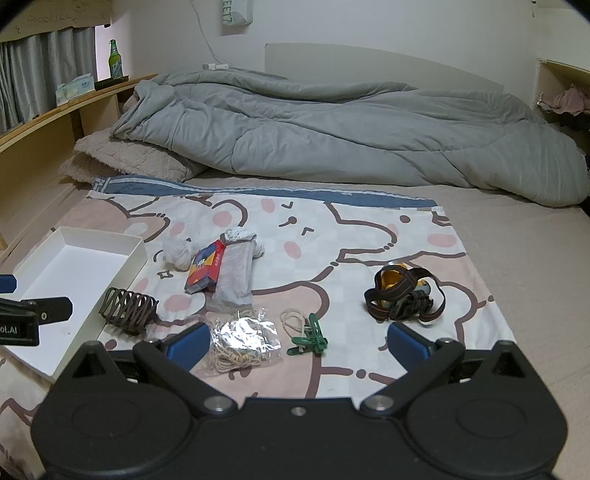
Q: From this vantage point, how far off is the grey duvet near x=332, y=129?
A: around 737 mm
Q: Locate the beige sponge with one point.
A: not in frame
Q: Where in the image do you see a colourful card pack, and how far from the camera (in mm)?
A: x=205, y=268, 426 mm
Q: How much farther from the camera is the spot at x=476, y=165 than the green clip near x=310, y=338?
A: around 349 mm
Q: How far off is the spot at x=128, y=330 from whoever took this picture?
A: around 346 mm
